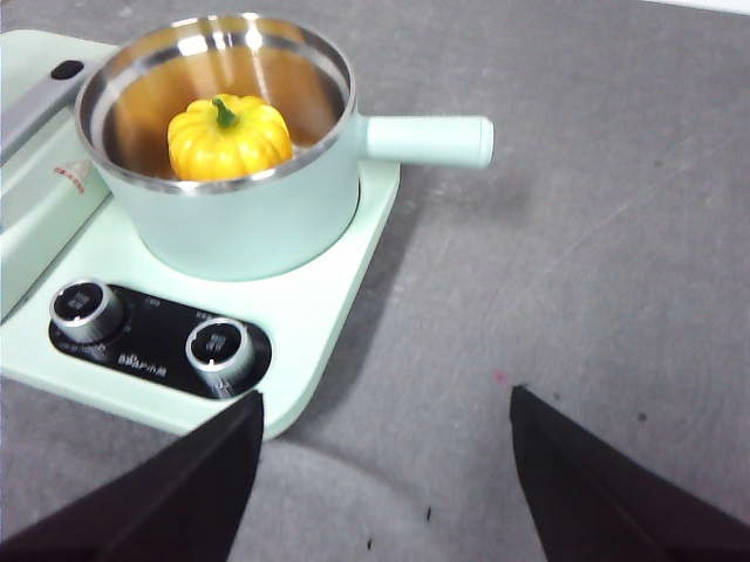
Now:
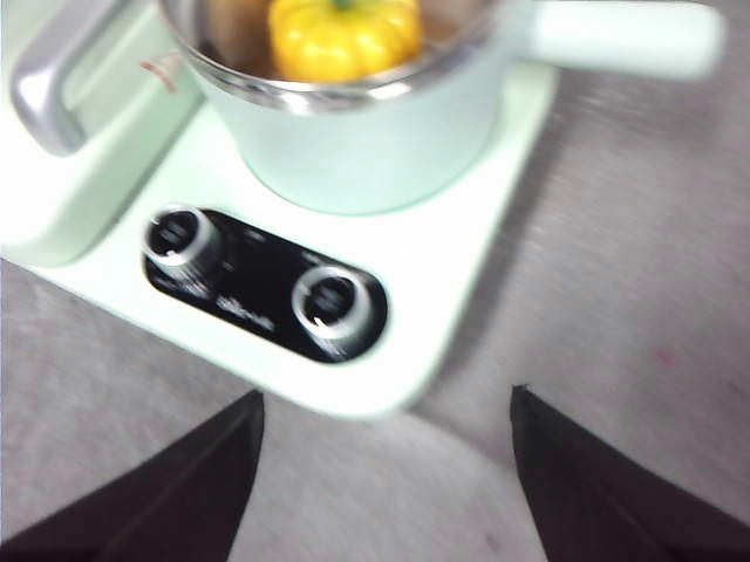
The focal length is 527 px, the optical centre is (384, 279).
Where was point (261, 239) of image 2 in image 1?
[158, 304]
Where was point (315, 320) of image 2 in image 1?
[206, 360]
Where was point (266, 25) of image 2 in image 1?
[165, 139]
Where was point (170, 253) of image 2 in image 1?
[76, 318]
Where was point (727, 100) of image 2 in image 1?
[534, 186]
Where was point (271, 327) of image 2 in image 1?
[165, 373]
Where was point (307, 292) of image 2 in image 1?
[199, 339]
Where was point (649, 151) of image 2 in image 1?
[480, 225]
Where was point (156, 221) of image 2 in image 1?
[64, 294]
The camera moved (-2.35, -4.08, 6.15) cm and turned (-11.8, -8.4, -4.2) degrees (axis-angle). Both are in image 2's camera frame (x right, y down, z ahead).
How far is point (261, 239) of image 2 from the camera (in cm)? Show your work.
Same point in image 1: (158, 304)
Lens distortion: small
With the camera's turn undone = (158, 304) rotated by (11.8, 8.4, 4.2) degrees = (245, 183)
Shift in y = 183 - 239 = -56 px
Pixels from centre = 183 - 279 = -96 px
Depth = (focal length · move down - pixels from centre · move ahead) / shift = (527 · (-4.08) - (-96) · 6.15) / (-56) = (-2150.16 - (-590.4)) / (-56) = -1559.76 / (-56) = 27.9 cm
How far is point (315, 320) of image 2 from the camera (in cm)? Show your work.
Same point in image 1: (206, 360)
Lens distortion: small
With the camera's turn undone = (206, 360) rotated by (11.8, 8.4, 4.2) degrees = (289, 240)
Shift in y = 240 - 320 = -80 px
Pixels from centre = 240 - 279 = -39 px
Depth = (focal length · move down - pixels from centre · move ahead) / shift = (527 · (-4.08) - (-39) · 6.15) / (-80) = (-2150.16 - (-239.85)) / (-80) = -1910.31 / (-80) = 23.9 cm
